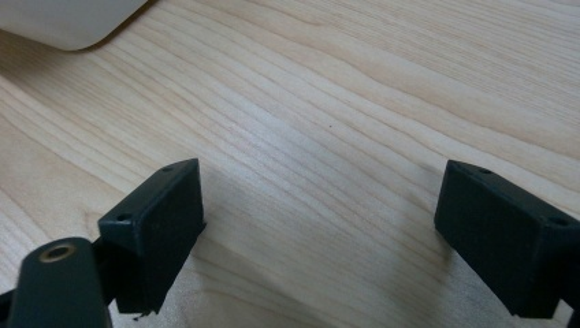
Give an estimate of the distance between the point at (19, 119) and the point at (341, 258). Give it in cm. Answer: 14.0 centimeters
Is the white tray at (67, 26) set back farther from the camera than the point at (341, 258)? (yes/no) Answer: yes
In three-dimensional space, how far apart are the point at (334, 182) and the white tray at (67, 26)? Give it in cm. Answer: 13.0 centimeters
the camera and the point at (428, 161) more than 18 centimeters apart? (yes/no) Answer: no
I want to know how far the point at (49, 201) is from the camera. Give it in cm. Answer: 10.6 centimeters
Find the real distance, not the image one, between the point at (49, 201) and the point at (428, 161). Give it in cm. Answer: 13.9 centimeters
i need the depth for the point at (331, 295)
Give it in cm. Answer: 9.1 centimeters
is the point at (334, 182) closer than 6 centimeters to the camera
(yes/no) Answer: no
